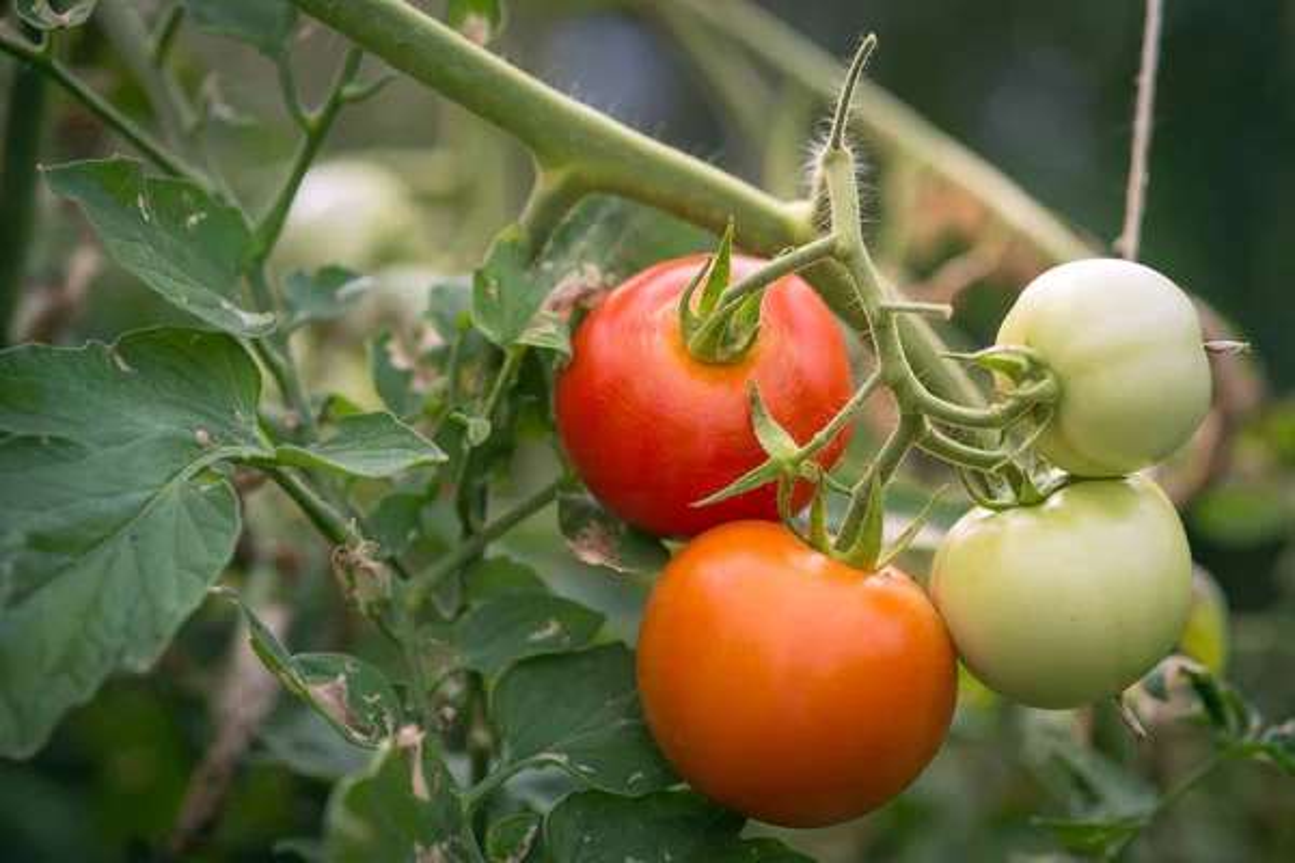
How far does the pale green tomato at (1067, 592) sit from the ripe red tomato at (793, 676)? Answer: 5.7 cm
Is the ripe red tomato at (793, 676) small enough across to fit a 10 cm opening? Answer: yes
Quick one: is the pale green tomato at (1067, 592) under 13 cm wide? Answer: yes
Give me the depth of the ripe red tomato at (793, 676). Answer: 39.0 cm
